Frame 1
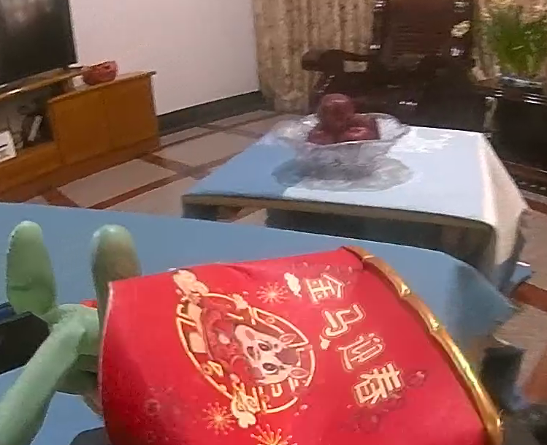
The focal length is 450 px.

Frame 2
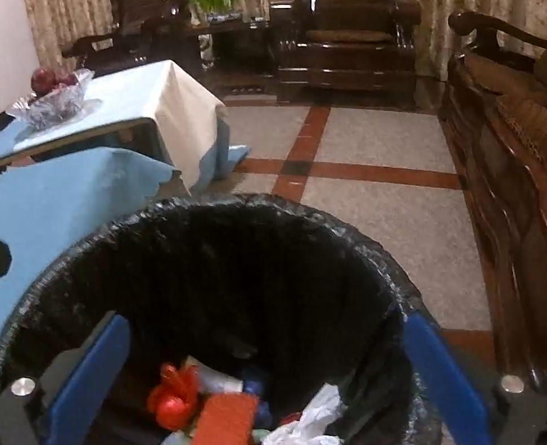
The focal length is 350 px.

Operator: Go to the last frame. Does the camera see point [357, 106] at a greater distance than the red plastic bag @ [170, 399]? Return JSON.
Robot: {"estimate": true}
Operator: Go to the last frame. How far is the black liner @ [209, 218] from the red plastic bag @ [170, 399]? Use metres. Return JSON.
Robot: {"estimate_m": 0.22}
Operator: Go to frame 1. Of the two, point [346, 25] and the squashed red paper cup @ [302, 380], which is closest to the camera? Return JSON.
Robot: {"estimate": "squashed red paper cup @ [302, 380]"}
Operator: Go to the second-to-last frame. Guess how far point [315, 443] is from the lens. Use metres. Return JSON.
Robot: {"estimate_m": 0.07}
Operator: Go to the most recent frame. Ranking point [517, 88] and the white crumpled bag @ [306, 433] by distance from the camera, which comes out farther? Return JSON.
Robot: {"estimate": "point [517, 88]"}
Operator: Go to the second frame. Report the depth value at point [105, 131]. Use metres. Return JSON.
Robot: {"estimate_m": 0.65}
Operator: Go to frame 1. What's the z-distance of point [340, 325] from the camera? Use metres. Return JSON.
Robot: {"estimate_m": 0.09}
